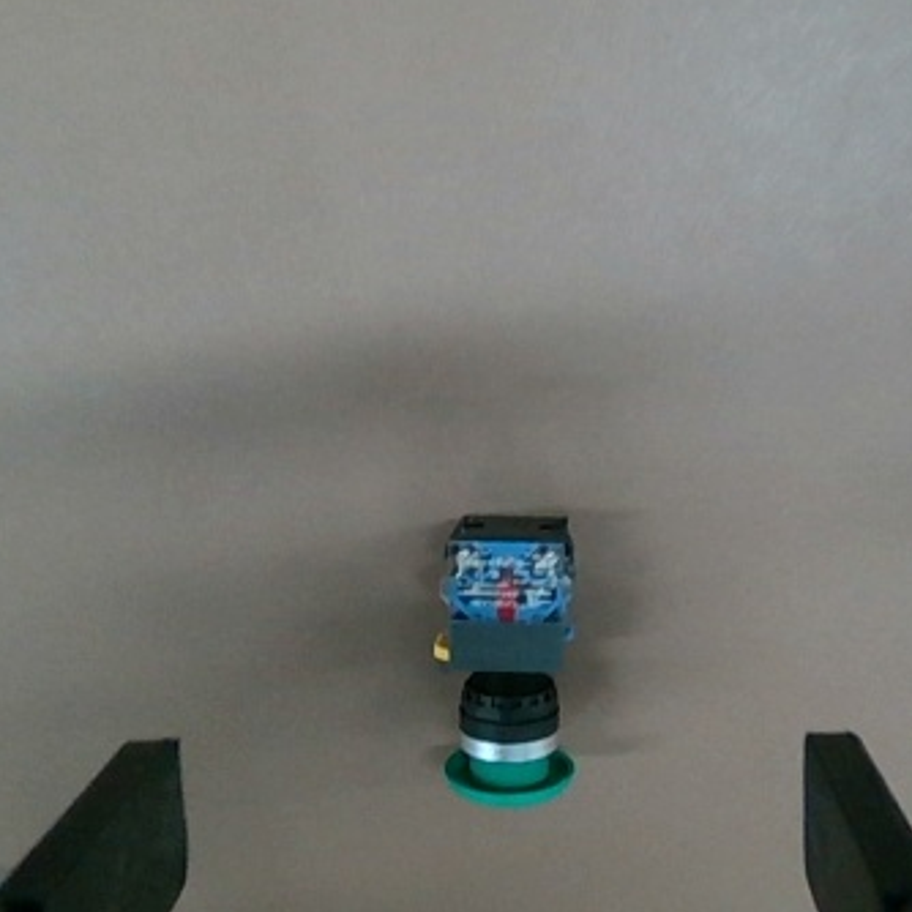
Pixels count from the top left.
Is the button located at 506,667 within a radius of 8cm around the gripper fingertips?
No.

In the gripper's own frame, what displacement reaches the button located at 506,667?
0.4cm left, 3.9cm down, 12.8cm forward.

